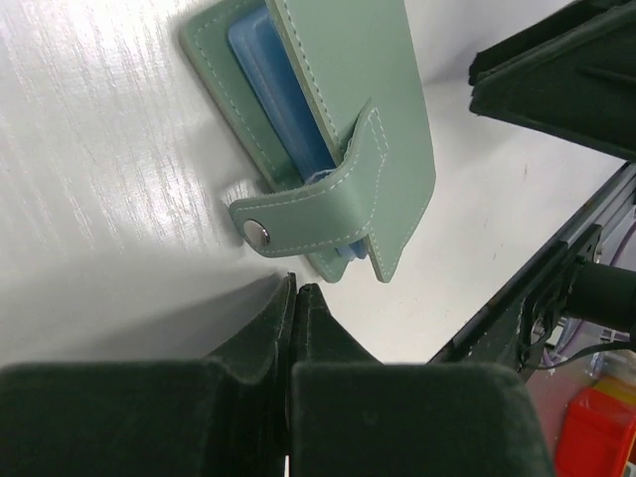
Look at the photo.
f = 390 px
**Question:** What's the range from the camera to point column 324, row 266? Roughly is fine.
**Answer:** 6 in

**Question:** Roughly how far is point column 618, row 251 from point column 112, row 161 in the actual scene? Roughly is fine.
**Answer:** 28 in

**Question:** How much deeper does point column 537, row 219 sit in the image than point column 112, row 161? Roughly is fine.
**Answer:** 9 in

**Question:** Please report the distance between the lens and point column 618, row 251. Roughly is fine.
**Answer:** 23 in

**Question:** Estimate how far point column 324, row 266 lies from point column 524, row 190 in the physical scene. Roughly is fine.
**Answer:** 8 in

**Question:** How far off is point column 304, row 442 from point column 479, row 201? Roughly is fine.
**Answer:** 10 in

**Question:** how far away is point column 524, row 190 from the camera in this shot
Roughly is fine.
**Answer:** 11 in

